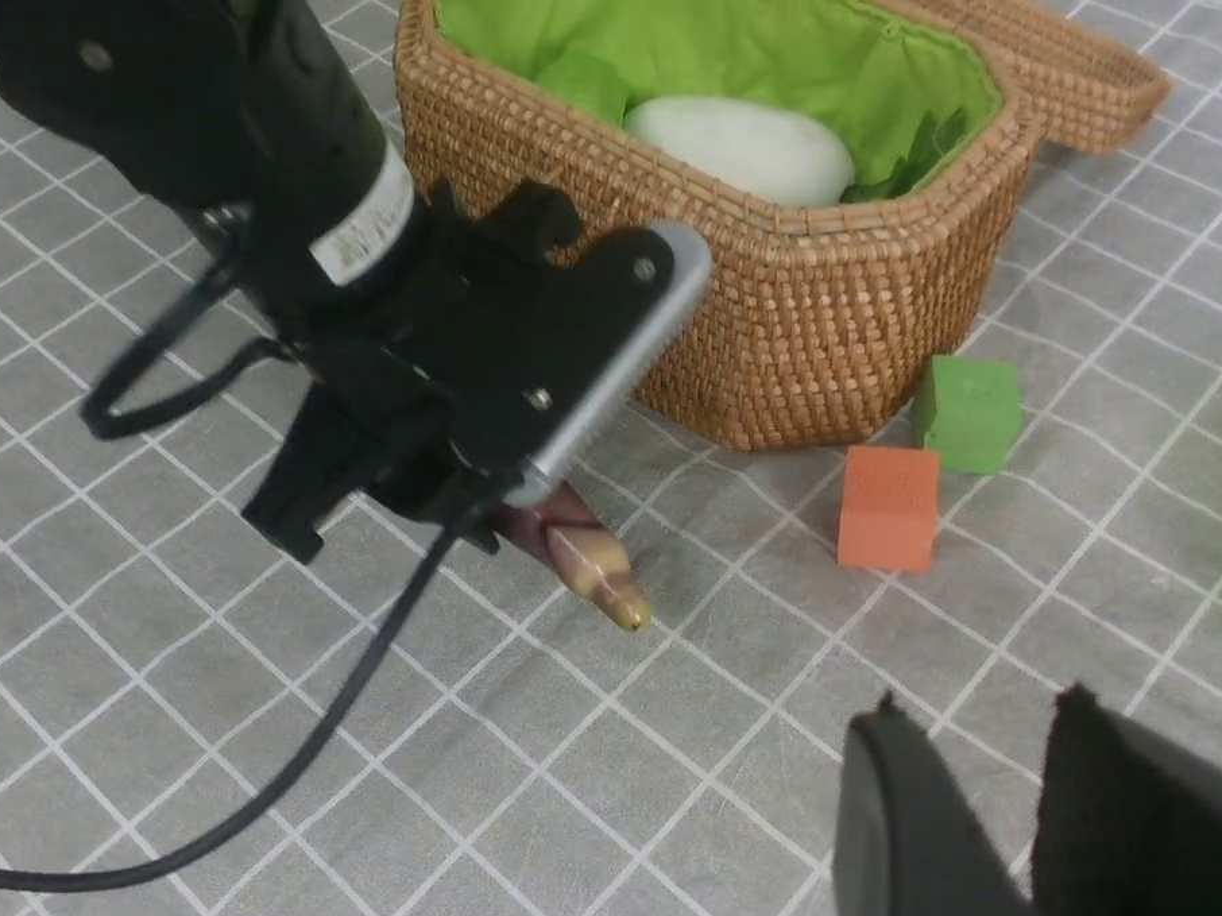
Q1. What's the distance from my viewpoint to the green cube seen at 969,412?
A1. That's 0.508 m.

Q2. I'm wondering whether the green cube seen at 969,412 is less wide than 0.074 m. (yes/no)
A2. yes

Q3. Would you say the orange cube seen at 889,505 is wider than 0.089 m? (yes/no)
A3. no

